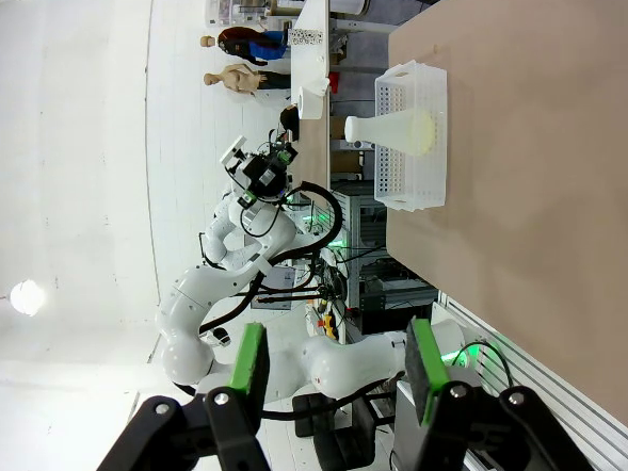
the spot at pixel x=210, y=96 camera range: 4.0 meters.
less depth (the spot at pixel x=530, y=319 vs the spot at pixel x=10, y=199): The spot at pixel x=530, y=319.
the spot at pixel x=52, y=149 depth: 3.7 meters.
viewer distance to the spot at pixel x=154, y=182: 4.1 meters.
